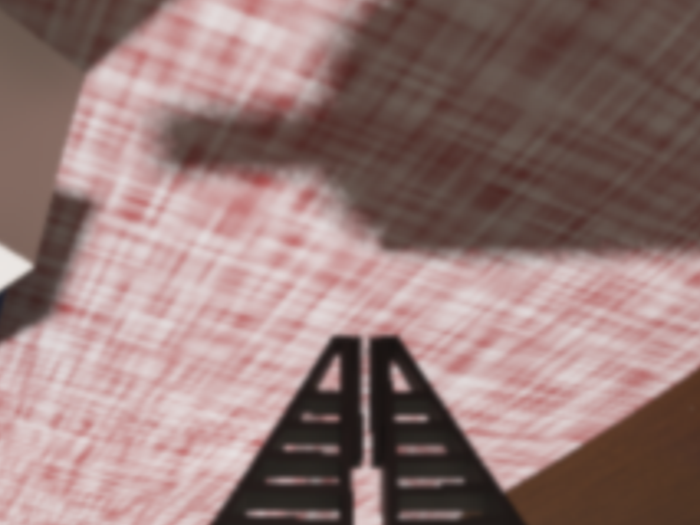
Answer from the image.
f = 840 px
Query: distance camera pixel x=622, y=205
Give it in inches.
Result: 5.2
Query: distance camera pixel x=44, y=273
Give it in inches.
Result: 5.6
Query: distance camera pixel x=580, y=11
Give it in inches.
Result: 4.0
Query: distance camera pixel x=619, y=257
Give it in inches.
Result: 5.7
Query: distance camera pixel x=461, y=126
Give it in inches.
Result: 4.6
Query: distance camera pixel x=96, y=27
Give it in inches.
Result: 4.0
